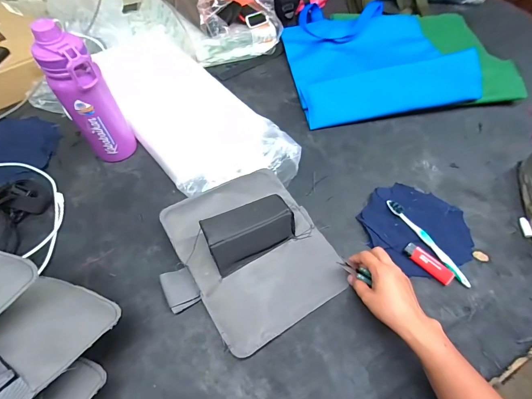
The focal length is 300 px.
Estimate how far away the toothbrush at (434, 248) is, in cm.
49.8
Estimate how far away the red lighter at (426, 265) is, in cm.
48.0
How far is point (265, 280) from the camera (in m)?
0.435
